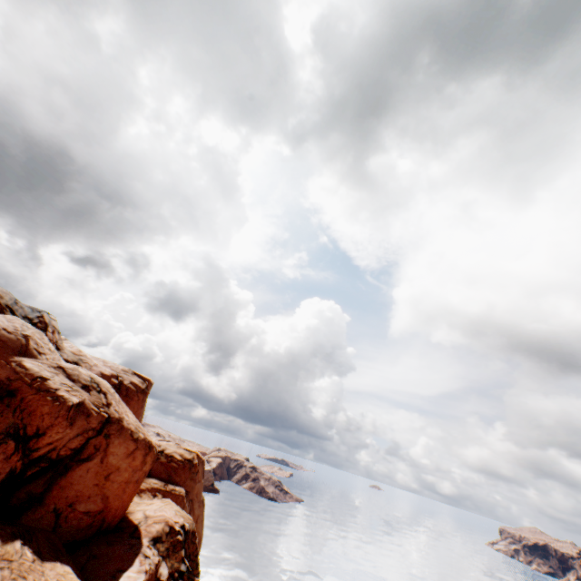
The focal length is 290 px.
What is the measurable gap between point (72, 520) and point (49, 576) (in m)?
8.97

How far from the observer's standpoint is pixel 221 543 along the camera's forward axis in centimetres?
6906

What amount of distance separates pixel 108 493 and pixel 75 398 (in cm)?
977

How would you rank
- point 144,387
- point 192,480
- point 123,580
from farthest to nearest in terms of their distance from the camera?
point 192,480 → point 144,387 → point 123,580

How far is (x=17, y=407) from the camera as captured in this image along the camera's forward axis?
2162cm

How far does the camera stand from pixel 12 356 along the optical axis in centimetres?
2350

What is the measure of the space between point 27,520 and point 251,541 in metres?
71.7

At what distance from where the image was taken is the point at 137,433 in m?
30.1

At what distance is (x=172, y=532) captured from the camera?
28.2 metres

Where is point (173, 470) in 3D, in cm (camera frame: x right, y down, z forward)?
(-1825, 2819, 4544)

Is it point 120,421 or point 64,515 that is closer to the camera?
point 64,515

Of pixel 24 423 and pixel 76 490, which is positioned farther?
pixel 76 490

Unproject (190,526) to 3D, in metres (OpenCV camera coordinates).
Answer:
(-10.62, 25.05, 30.77)

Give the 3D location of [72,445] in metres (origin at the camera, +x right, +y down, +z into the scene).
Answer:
(-18.00, 12.76, 23.95)

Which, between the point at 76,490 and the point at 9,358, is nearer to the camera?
the point at 9,358

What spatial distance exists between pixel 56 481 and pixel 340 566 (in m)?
84.0

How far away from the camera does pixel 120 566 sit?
22.7m

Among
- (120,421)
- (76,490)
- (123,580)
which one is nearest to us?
(123,580)

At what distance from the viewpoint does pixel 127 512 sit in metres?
30.2

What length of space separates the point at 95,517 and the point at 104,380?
1214cm

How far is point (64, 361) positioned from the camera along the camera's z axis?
94.1ft

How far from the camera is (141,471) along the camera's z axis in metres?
29.8

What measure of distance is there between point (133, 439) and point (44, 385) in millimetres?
10395
